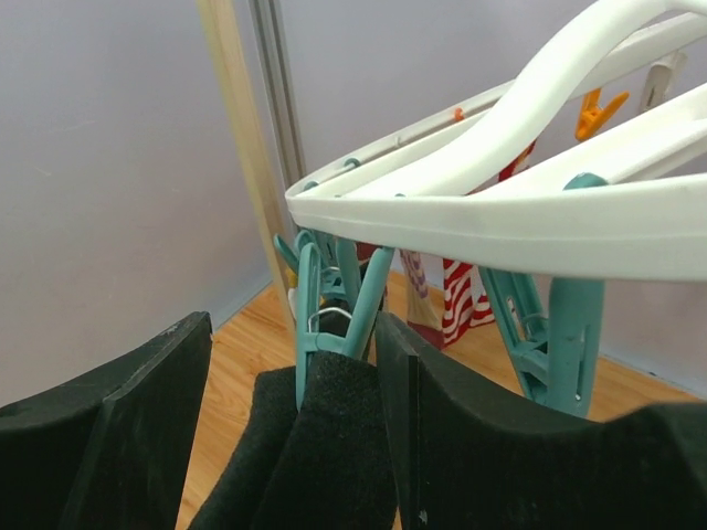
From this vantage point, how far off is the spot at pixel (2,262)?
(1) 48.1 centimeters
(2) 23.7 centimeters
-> 1
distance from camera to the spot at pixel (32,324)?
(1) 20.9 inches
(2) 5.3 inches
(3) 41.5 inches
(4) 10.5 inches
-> 1
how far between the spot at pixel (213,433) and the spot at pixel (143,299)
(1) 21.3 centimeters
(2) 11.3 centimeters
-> 1
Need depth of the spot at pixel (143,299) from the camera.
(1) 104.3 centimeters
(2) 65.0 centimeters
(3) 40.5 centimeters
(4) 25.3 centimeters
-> 2
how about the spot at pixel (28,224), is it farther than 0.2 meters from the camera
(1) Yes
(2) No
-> 1
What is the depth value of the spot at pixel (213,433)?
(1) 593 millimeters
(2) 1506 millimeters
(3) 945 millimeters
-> 1
